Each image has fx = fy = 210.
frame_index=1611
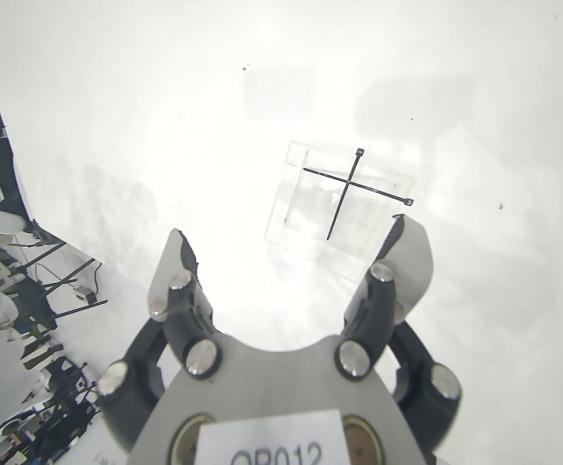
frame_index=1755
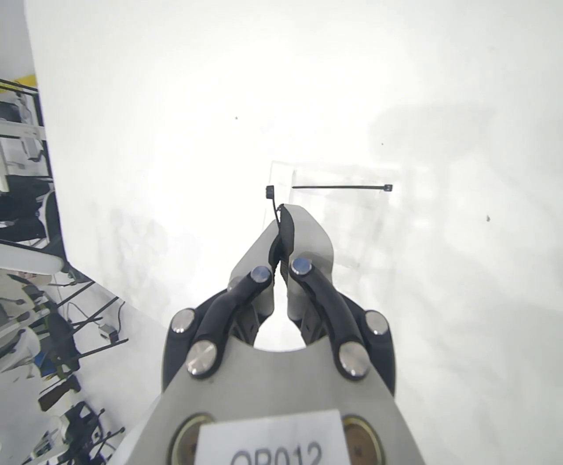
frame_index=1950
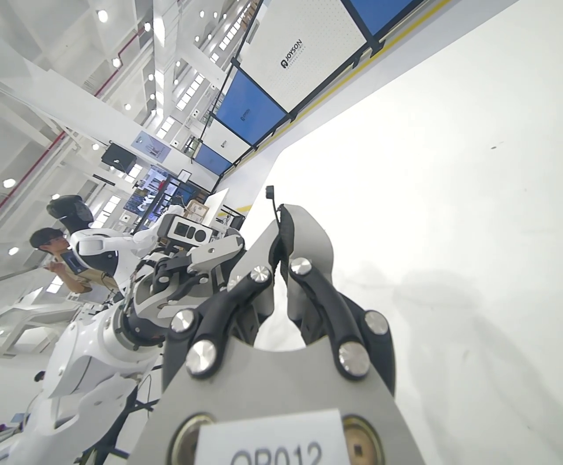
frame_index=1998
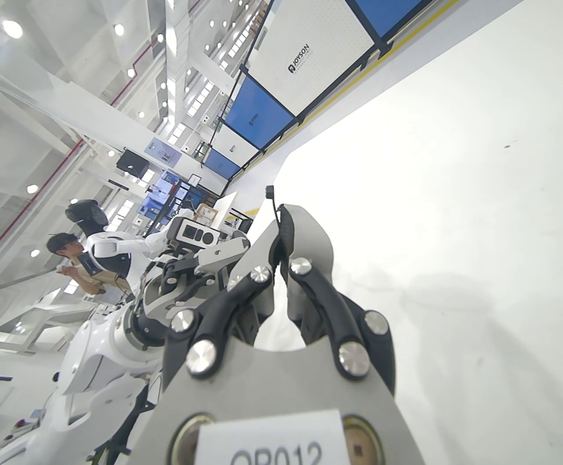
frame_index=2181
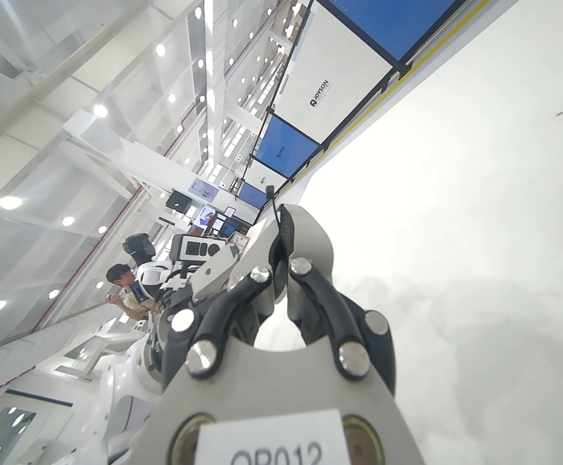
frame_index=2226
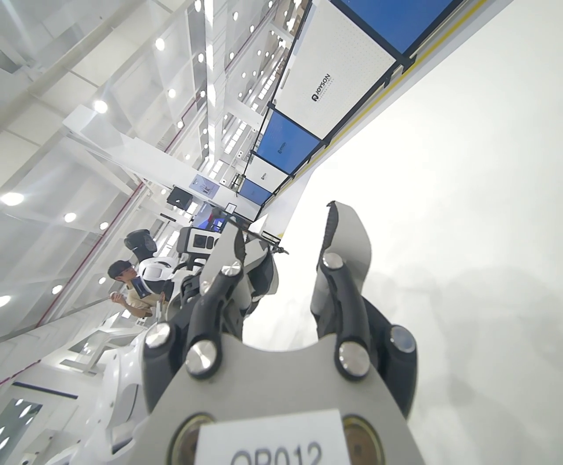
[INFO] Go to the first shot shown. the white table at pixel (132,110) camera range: 10.1 inches
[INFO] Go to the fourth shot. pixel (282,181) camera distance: 23.9 inches
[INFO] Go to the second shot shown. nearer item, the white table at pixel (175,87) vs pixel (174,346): Pixel (174,346)
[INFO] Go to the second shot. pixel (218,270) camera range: 10.9 inches
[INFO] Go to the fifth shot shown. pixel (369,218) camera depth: 11.5 inches
